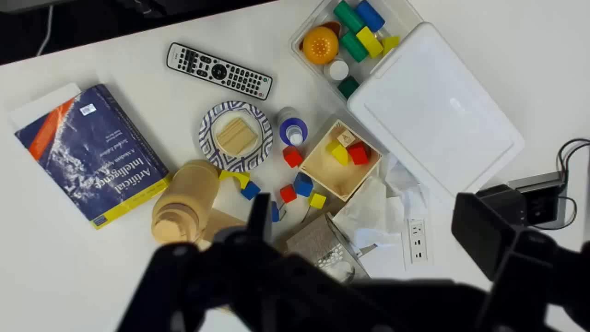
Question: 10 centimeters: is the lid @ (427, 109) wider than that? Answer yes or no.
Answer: Yes.

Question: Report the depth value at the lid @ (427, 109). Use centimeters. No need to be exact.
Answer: 62 centimeters.

